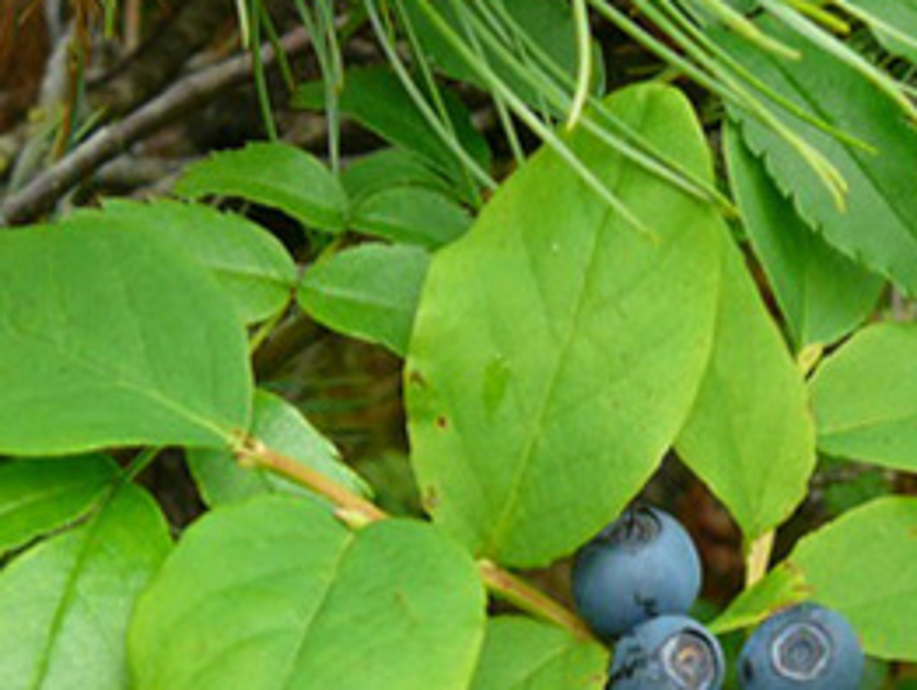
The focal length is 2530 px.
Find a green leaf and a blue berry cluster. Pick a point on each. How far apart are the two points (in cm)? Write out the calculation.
Green leaf: pixel (568, 334), depth ≈ 18.3 cm
Blue berry cluster: pixel (687, 653), depth ≈ 18.3 cm
Gap in the image plane ≈ 2.5 cm
Depth gap = 18.3 − 18.3 = 0.0 cm
Total distance = √(gap in the image plane² + depth gap²) = √(2.5² + 0.0²) = 2.5 cm
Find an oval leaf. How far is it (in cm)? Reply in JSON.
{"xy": [295, 670], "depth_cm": 16.0}
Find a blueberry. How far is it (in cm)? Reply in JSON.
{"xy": [635, 572], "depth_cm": 18.6}
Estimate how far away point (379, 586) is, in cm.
16.7
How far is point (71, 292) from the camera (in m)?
0.182
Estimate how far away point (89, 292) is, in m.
0.182
